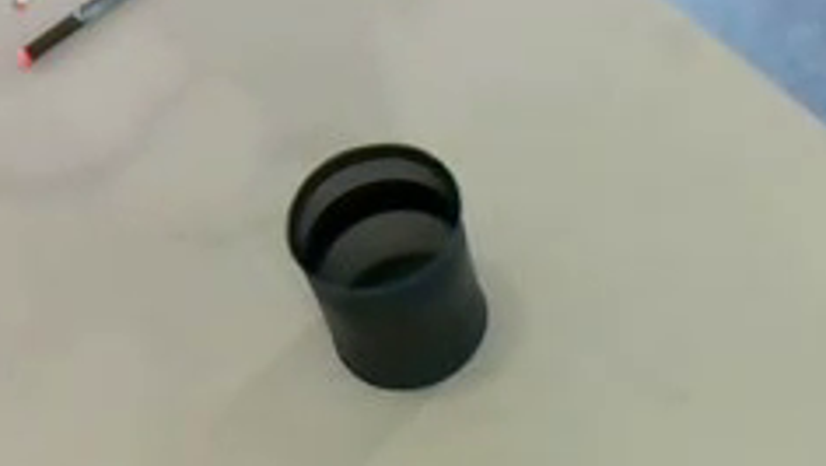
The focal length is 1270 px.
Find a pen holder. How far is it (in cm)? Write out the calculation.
Location: (379, 247)
Endpoints: (351, 151), (429, 383)
Size in the image = sqrt((429 - 351)**2 + (383 - 151)**2) = 245 px
Physical size ~ 12.0 cm
Distance = focal length * physical size / size in the image = 1270 * 12.0 / 245 = 62.2 cm
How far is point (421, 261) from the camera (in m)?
0.610
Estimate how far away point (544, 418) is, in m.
0.627
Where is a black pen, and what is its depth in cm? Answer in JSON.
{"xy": [99, 5], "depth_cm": 77.3}
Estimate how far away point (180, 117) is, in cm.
73.2
